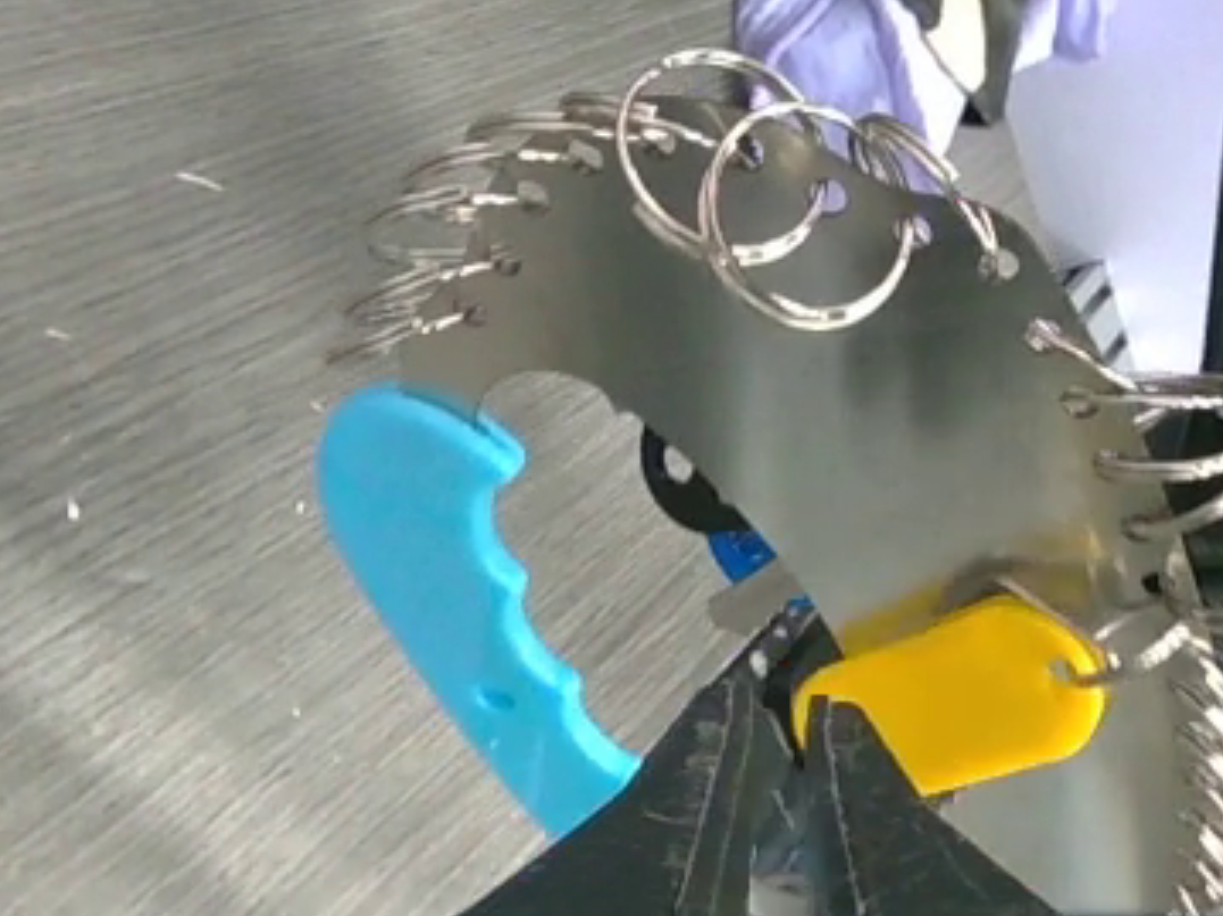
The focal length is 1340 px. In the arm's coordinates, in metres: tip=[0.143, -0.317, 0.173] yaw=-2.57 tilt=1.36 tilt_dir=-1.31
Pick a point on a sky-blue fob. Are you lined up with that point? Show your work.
Sky-blue fob: at (458, 594)
Spot straight below the gripper: (41, 812)
Offset right in the picture ≈ -0.012 m (measured in the arm's xy plane; from this camera angle, the point appears right of the landing spot)
Offset up in the picture ≈ 0.018 m
Picture right, in the arm's axes = (cos(yaw), sin(yaw)) = (cos(-2.57), sin(-2.57)) = (-0.841, -0.541)
Picture up, in the arm's axes = (-sin(yaw), cos(yaw)) = (0.541, -0.841)
Move = offset right × picture right + offset up × picture up = -0.012 × (-0.841, -0.541) + 0.018 × (0.541, -0.841) = (0.020, -0.009) m
Target = tip + move = (0.143, -0.317) + (0.020, -0.009) = (0.163, -0.326) m
Distance to move = √(0.020² + (-0.009)²) = 0.022 m
Lined up (within 0.02 m)? 0.022 ≥ 0.02, so no
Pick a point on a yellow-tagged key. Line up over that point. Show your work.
Yellow-tagged key: at (955, 696)
Spot straight below the gripper: (41, 812)
Offset right in the picture ≈ 0.028 m
Offset up in the picture ≈ 0.006 m
Picture right, in the arm's axes = (cos(yaw), sin(yaw)) = (cos(-2.57), sin(-2.57)) = (-0.841, -0.541)
Picture up, in the arm's axes = (-sin(yaw), cos(yaw)) = (0.541, -0.841)
Move = offset right × picture right + offset up × picture up = 0.028 × (-0.841, -0.541) + 0.006 × (0.541, -0.841) = (-0.020, -0.020) m
Target = tip + move = (0.143, -0.317) + (-0.020, -0.020) = (0.123, -0.337) m
Distance to move = √((-0.020)² + (-0.020)²) = 0.028 m
Already lined up (within 0.02 m)? 0.028 ≥ 0.02, so no
